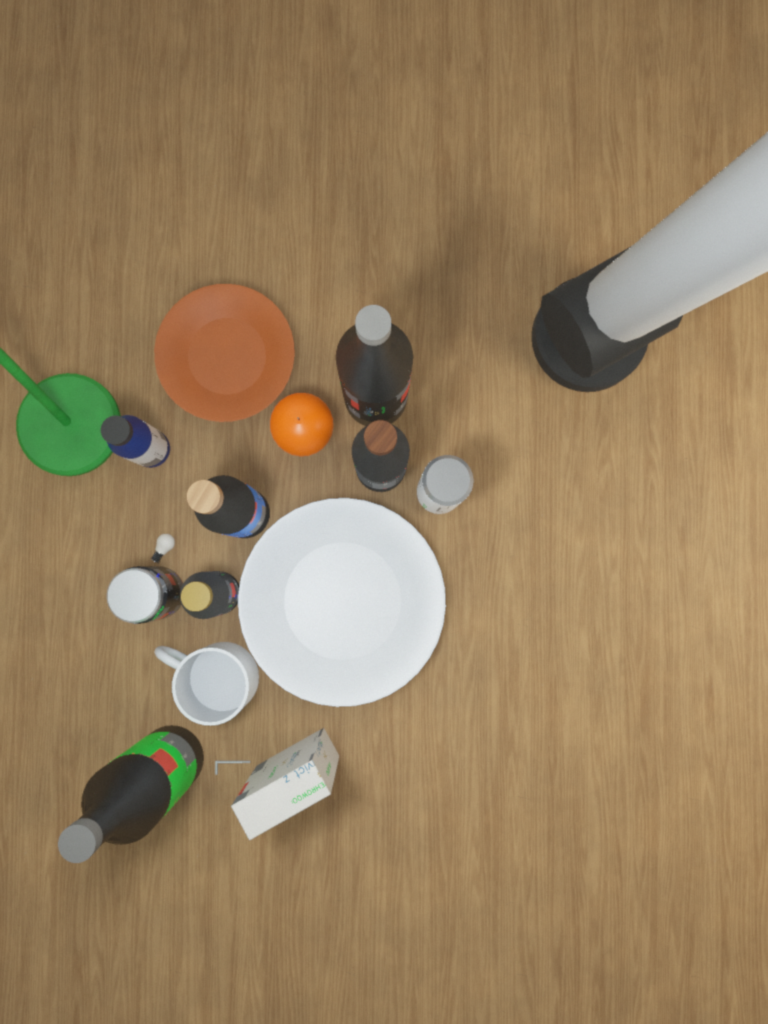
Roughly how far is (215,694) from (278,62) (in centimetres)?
77.1

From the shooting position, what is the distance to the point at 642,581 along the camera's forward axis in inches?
38.70

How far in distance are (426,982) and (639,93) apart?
1.088 meters

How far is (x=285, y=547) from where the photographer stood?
0.972m

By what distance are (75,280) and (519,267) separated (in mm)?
537

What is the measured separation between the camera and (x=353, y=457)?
0.849 m

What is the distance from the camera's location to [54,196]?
3.321ft

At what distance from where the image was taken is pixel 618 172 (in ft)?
3.335

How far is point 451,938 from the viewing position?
95.5 cm

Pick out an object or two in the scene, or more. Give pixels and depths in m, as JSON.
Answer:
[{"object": "bottle", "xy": [229, 506], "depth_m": 0.806}, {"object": "mug", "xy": [212, 681], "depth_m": 0.970}]

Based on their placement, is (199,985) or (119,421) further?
(199,985)

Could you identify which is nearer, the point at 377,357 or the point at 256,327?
the point at 377,357

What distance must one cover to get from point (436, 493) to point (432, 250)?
0.336 m

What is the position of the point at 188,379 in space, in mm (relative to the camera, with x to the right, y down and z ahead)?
(-233, -158, 990)

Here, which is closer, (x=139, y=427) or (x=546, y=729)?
(x=139, y=427)

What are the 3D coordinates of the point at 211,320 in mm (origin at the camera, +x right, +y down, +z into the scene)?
(-207, -230, 998)

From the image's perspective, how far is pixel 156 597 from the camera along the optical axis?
34.45 inches

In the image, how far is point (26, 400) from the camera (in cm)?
97.7
